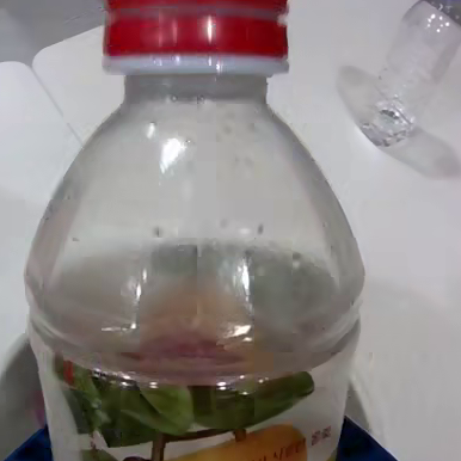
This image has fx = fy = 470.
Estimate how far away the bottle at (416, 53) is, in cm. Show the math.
Real size ≈ 6.5 cm
Opposite edges: (394, 42), (446, 69)
Size in the image = sqrt((446 - 394)^2 + (69 - 42)^2) = 59 px
Depth = focal length * real size / size in the image = 470 * 6.5 / 59 = 51.8 cm
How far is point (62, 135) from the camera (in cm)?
61.1
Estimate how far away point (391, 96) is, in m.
0.559
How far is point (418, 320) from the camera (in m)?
0.502
